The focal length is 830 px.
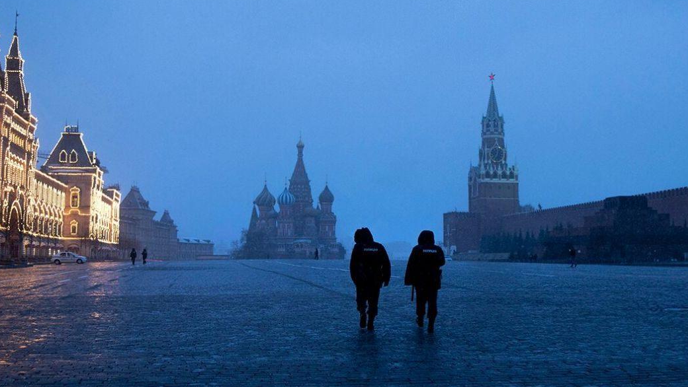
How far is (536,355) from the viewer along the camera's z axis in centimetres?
712

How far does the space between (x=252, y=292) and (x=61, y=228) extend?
6557cm

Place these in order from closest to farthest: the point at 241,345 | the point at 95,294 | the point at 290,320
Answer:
the point at 241,345 < the point at 290,320 < the point at 95,294

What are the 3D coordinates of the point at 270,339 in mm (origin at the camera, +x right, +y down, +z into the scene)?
(-741, 1493, 8493)

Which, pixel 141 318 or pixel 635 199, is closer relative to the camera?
pixel 141 318

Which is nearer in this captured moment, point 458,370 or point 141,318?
point 458,370

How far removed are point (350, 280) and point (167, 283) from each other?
19.3ft

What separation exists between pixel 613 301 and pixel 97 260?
71.5m

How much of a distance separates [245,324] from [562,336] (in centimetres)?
381

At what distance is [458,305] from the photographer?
13.6 meters

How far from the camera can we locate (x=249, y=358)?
7.01m

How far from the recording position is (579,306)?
13191 millimetres

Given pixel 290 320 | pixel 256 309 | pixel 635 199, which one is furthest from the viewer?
pixel 635 199

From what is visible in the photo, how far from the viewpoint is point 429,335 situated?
28.8 ft

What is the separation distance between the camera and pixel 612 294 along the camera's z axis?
1664cm

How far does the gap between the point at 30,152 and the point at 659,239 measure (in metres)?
46.8

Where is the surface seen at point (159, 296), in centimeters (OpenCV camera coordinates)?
(-355, 200, 1616)

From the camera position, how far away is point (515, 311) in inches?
477

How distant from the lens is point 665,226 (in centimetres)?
5674

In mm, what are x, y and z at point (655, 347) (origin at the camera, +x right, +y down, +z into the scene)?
(2894, 1430, 7643)

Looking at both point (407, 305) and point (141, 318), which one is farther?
point (407, 305)

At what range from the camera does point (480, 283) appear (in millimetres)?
22567

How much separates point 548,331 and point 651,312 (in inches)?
128
